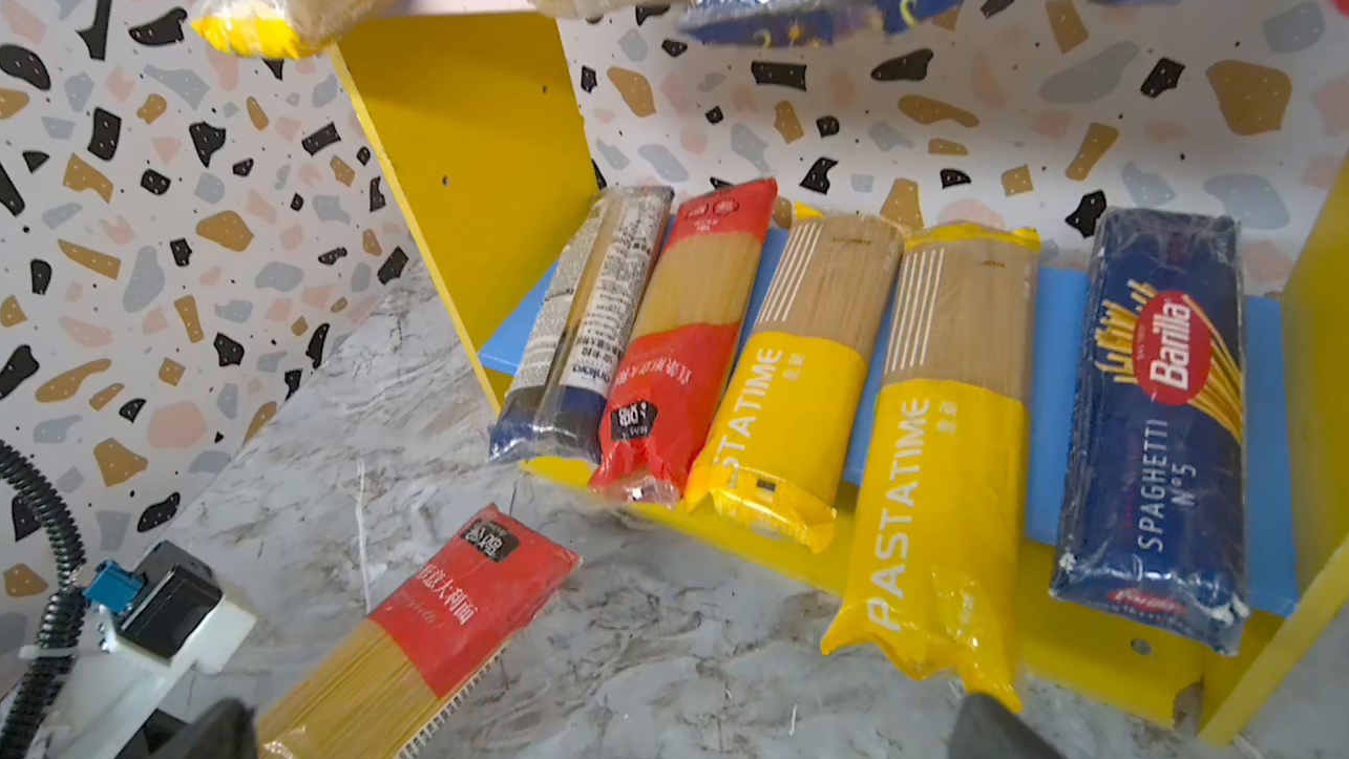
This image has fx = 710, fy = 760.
Find the true width of the red pack near (x=672, y=369).
Side to side, the width of the red pack near (x=672, y=369) is about 71 mm.

How far from the red pack near (x=672, y=369) is the blue board near (x=1065, y=286)?
The distance from the blue board near (x=1065, y=286) to the red pack near (x=672, y=369) is 266 mm.

At what distance from the camera does the red pack near (x=672, y=369) appear?
Relative to the camera, the red pack near (x=672, y=369) sits at a depth of 436 mm.

Which has the larger distance to the camera, the dark blue Barilla pack near (x=1149, y=556) or the blue board near (x=1065, y=286)?
Seen from the camera, of the dark blue Barilla pack near (x=1149, y=556) and the blue board near (x=1065, y=286) the further one is the blue board.

How far is it from the yellow PASTATIME bag near (x=939, y=530) over to the dark blue Barilla pack near (x=1149, y=556)?
Between the yellow PASTATIME bag near (x=939, y=530) and the dark blue Barilla pack near (x=1149, y=556), the distance is 80 mm.

